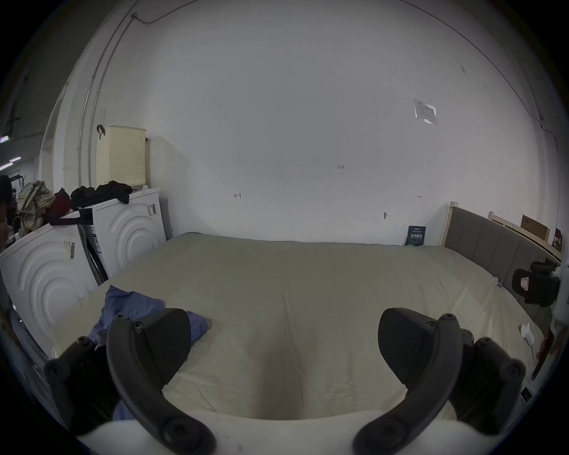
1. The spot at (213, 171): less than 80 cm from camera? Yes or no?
No
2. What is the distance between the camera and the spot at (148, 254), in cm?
73.9 cm
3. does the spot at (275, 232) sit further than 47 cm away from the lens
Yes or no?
Yes
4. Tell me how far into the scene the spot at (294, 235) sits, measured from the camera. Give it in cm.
109.3 cm
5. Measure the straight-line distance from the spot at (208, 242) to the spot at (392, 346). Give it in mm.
1036 mm
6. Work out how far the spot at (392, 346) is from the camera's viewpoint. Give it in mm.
61 mm
